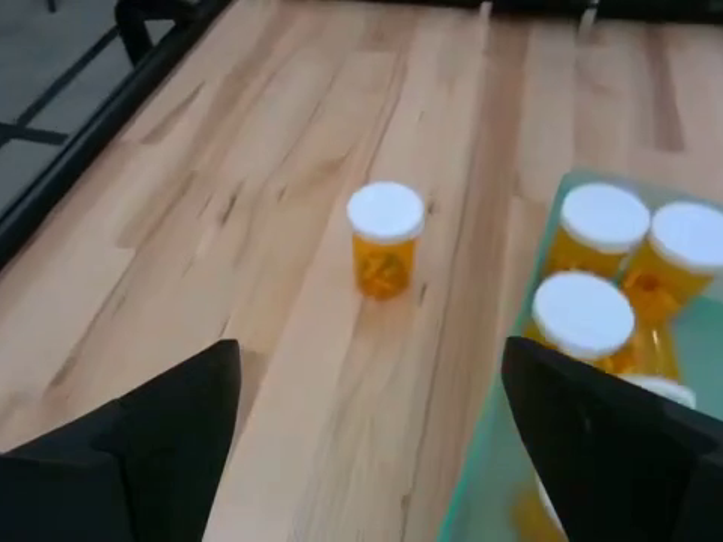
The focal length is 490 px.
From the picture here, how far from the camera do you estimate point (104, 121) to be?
44.0 cm

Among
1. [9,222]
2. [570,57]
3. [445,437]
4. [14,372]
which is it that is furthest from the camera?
[570,57]

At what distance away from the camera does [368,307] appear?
1.071ft

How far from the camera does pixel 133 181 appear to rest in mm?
406

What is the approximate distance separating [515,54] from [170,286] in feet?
1.366

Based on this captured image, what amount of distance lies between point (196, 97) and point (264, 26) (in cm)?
15.4

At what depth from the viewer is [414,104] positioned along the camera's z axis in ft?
1.528

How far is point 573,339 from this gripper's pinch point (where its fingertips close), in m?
0.157

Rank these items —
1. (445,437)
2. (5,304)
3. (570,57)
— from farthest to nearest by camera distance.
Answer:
(570,57) → (5,304) → (445,437)

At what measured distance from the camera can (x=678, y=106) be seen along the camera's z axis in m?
0.454

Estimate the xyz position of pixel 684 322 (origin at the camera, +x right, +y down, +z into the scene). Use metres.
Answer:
(0.202, 0.033, 0.316)

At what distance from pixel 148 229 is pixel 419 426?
0.824ft

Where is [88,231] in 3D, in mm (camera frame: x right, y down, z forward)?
(-216, -32, 372)

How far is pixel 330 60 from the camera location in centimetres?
51.9

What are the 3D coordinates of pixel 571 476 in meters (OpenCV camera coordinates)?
(0.035, 0.035, 0.083)

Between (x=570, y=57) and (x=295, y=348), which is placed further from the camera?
(x=570, y=57)

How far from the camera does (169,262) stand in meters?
0.351

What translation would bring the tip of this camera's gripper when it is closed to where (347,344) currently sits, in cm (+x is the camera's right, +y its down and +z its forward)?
(-1.3, 2.6, 20.0)

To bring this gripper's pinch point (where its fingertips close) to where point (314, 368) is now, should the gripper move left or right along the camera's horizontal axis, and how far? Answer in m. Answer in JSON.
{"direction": "left", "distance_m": 0.033}

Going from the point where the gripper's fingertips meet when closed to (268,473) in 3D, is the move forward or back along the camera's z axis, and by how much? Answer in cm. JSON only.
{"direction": "forward", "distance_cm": 15.2}

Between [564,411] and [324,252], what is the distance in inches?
11.06

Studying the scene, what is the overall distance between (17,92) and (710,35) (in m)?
2.567

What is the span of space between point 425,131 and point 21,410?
37.1 centimetres

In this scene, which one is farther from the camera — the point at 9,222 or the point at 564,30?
the point at 564,30

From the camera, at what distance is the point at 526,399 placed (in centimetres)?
9.7

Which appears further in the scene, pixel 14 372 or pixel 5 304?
pixel 5 304

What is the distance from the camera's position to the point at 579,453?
0.080 meters
